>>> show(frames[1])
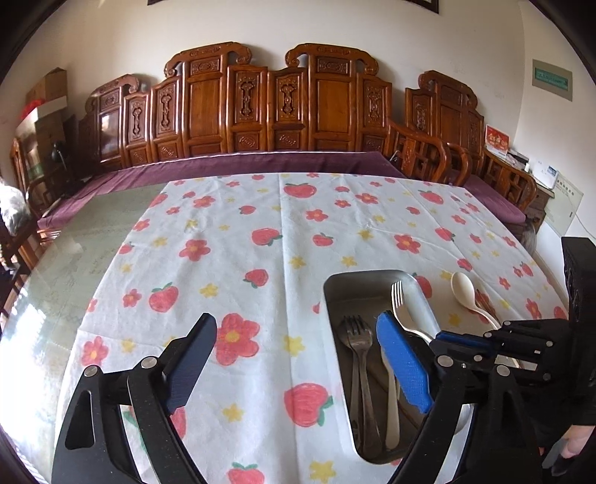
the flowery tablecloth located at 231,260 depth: 13.9 inches
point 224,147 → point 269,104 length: 13.5 inches
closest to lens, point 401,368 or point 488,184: point 401,368
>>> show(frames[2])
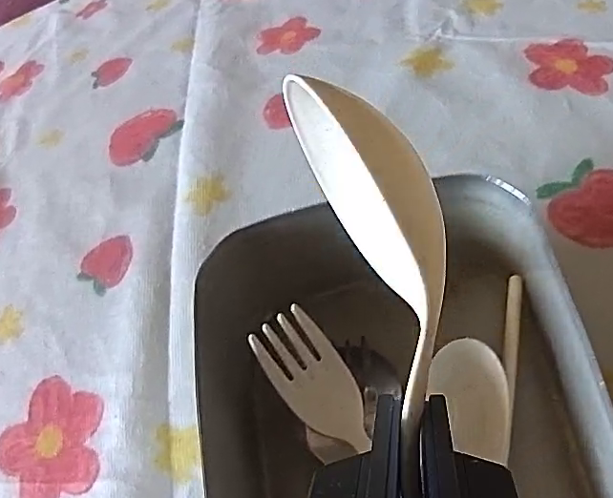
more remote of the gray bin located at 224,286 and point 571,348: the gray bin located at 224,286
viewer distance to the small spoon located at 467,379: 7.8 inches
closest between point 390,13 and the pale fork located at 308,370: the pale fork located at 308,370
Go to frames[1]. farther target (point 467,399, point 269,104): point 269,104
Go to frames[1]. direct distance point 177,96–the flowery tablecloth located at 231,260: 48.2 inches
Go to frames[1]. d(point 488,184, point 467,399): 69.1 inches
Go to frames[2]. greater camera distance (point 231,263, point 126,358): point 126,358
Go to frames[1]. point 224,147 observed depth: 45.4 inches
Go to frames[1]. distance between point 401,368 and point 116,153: 67.0 inches
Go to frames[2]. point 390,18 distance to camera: 14.7 inches
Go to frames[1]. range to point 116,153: 41.9 inches
